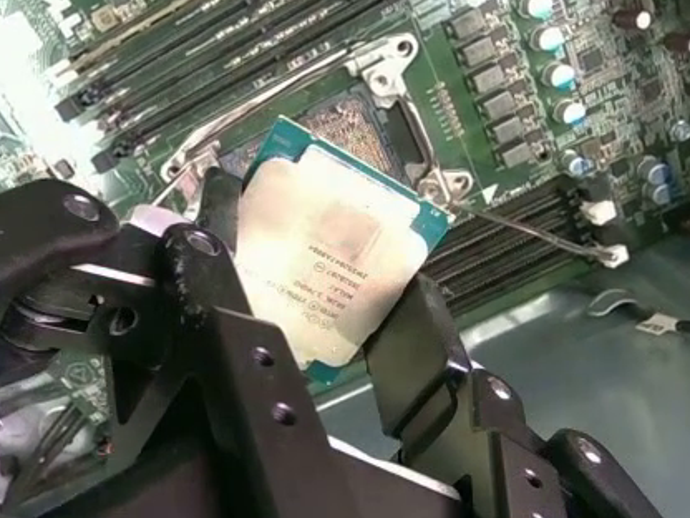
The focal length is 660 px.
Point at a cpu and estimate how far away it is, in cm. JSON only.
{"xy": [334, 268], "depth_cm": 14.5}
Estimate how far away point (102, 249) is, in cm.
10.3
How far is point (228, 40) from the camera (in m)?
0.226
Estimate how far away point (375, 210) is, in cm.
14.0
